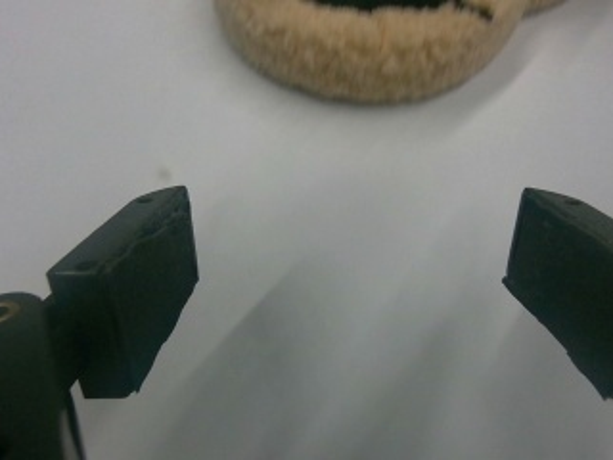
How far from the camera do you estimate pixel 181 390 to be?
11.0 cm

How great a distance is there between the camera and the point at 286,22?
14.4 centimetres

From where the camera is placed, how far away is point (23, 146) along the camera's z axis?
15.3 centimetres

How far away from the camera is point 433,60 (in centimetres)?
14.2

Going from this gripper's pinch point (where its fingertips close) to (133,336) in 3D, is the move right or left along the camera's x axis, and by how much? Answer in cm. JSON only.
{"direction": "left", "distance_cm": 4.0}

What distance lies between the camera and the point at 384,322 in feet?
0.388

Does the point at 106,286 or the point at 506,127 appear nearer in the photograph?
the point at 106,286

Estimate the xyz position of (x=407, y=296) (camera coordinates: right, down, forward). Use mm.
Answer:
(30, 20, 122)

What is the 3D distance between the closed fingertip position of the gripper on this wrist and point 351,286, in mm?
27

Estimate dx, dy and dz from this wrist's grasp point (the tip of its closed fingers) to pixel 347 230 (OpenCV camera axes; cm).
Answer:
(0.3, 0.5, 2.6)

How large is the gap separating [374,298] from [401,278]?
0.035 feet

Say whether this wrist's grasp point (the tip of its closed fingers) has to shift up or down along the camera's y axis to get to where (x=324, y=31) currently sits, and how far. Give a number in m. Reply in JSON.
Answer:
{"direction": "up", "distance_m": 0.063}

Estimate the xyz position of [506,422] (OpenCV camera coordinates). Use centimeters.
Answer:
(5.2, 5.0, 10.5)

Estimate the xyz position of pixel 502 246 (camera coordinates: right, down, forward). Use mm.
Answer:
(63, 5, 130)

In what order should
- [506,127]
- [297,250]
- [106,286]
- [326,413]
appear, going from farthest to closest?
[506,127] > [297,250] > [326,413] > [106,286]

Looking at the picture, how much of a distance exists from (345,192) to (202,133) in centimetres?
5.8

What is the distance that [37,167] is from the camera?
148 millimetres

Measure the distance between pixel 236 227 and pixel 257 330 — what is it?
0.035m

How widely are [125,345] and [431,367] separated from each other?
0.079m

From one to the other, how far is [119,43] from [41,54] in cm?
3.2

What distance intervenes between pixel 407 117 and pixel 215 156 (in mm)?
74

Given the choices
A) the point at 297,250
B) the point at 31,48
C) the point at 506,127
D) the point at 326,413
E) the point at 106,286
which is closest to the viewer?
the point at 106,286

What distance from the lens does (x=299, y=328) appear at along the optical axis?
0.386 ft

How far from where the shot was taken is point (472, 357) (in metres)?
0.113

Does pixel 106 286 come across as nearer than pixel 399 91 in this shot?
Yes

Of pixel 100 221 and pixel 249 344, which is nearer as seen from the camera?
pixel 249 344

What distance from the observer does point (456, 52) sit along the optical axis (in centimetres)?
14.3
